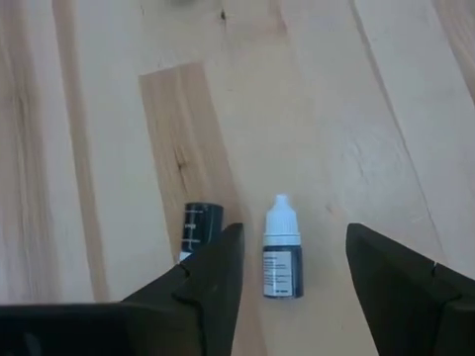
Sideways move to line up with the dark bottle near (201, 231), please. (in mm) left: 41 mm
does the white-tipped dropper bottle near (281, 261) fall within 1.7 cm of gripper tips no
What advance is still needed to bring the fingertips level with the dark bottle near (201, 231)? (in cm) 3.7 cm
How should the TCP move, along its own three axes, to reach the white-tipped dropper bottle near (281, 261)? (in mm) left: 3 mm; down: 30 mm; forward: 27 mm
